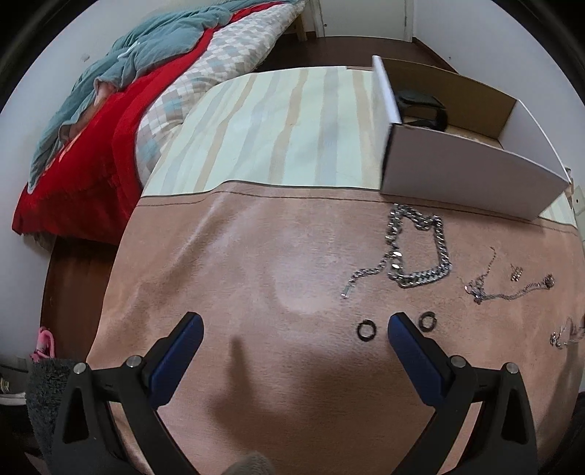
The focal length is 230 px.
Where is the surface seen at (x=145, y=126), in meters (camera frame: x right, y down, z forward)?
(-0.216, -0.177, 0.236)

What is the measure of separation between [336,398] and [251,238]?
12.6 centimetres

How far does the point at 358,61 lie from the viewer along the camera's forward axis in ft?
3.491

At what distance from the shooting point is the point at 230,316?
0.477ft

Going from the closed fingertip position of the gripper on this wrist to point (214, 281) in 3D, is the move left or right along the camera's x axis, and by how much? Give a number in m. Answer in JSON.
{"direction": "left", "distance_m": 0.059}

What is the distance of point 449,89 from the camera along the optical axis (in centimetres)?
14.0

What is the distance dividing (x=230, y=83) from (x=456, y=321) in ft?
1.370

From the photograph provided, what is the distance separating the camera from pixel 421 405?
102 millimetres

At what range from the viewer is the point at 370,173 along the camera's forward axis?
0.559ft

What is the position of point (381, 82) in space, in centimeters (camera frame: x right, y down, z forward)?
(6.1, -11.6, 11.7)

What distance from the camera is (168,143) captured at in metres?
0.246

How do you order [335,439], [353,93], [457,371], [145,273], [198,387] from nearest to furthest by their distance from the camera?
1. [457,371]
2. [335,439]
3. [198,387]
4. [145,273]
5. [353,93]

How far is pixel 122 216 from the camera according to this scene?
0.341 m

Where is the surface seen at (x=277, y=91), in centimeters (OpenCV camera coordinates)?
(-2.3, -20.5, 24.2)

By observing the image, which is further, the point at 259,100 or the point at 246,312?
the point at 259,100

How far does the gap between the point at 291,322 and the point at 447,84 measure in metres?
0.258

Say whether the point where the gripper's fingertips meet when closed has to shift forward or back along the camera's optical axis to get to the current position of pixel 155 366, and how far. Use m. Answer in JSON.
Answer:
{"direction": "back", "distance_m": 0.068}

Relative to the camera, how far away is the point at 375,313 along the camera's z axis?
131mm

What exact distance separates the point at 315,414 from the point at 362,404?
30 mm

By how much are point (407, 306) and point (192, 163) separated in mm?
240

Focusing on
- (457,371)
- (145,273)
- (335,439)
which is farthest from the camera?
(145,273)

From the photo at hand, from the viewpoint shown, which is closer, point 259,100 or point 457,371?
point 457,371

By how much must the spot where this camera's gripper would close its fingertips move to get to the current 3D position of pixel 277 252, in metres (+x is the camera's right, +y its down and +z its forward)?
(-0.012, -0.032, 0.027)

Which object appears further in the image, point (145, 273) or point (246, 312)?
point (145, 273)

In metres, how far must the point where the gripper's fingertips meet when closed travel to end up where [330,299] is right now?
0.025

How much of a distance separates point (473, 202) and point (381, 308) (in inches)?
4.63

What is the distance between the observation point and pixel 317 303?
0.460 feet
